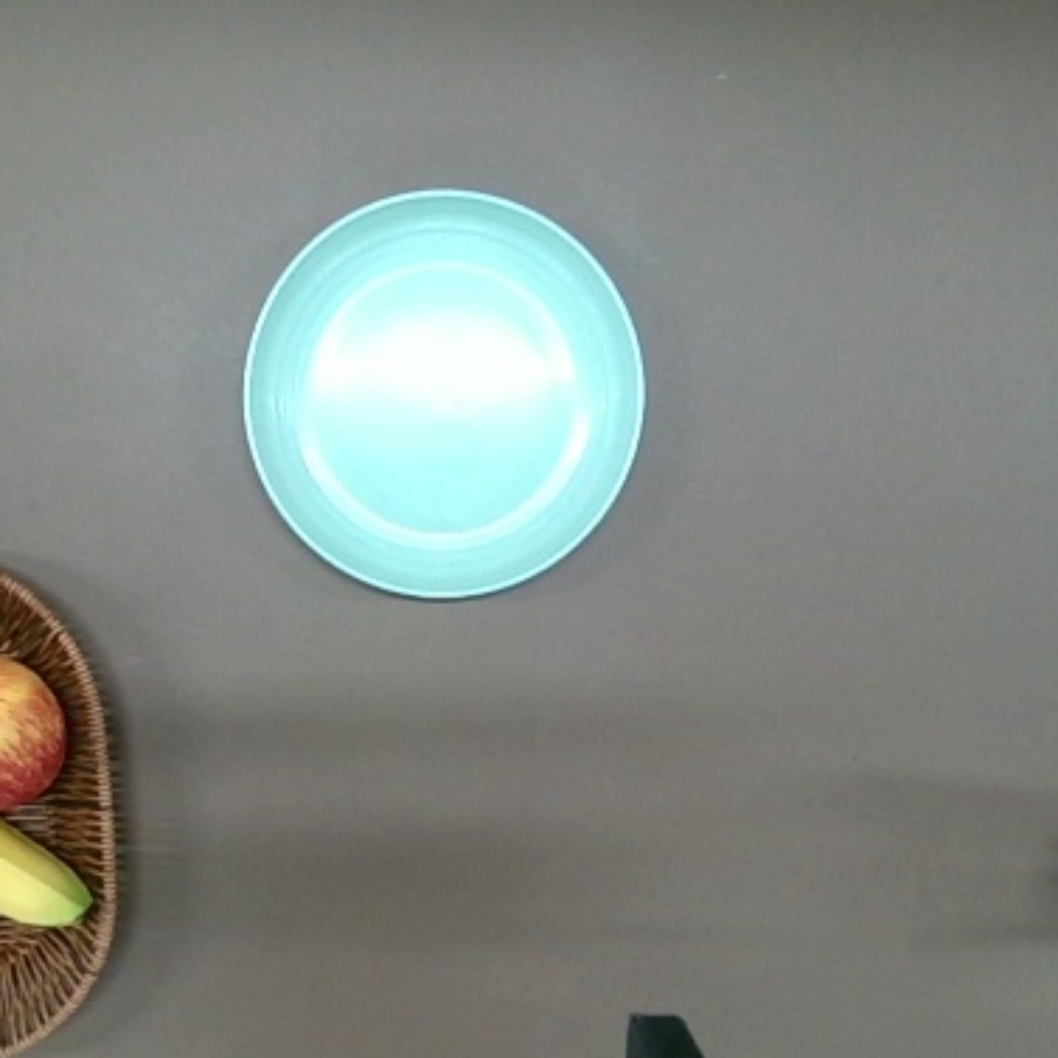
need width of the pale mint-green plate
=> 198 mm.
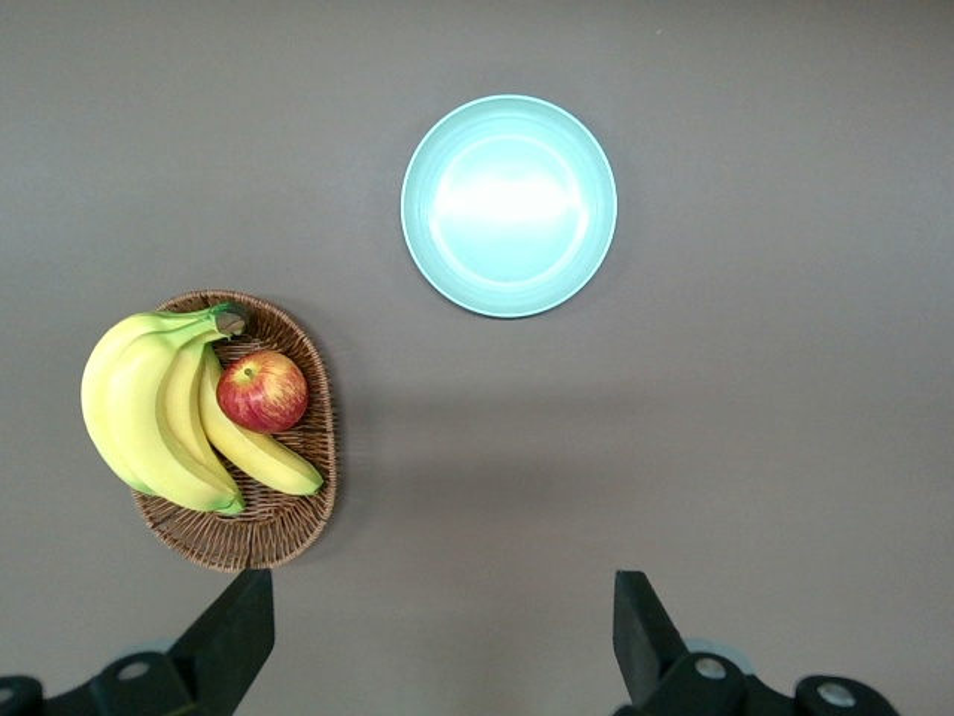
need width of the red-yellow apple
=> 73 mm.
